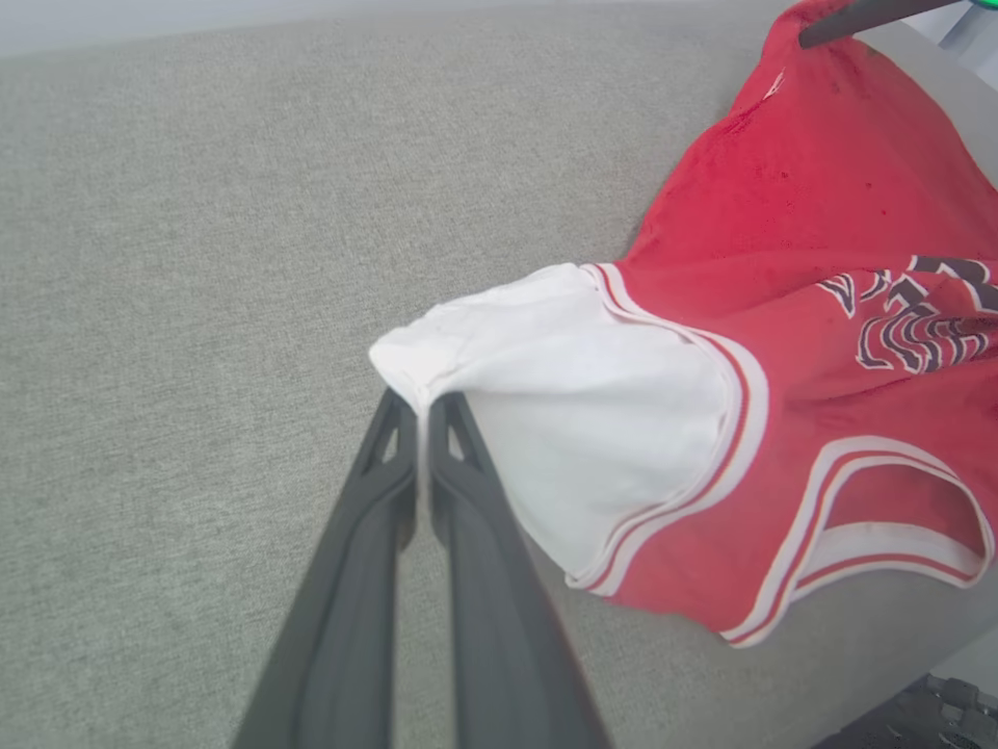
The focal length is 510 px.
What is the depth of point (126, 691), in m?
0.170
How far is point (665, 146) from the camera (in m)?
0.322
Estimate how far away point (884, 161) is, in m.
0.293
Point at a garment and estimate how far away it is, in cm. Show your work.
Position in the image: (831, 266)
Edge pixels: (644, 222), (972, 582)
Size in the image = sqrt((972 - 644)^2 + (582 - 222)^2) = 487 px
True size ≈ 21.8 cm
Depth = focal length * true size / size in the image = 510 * 21.8 / 487 = 22.8 cm
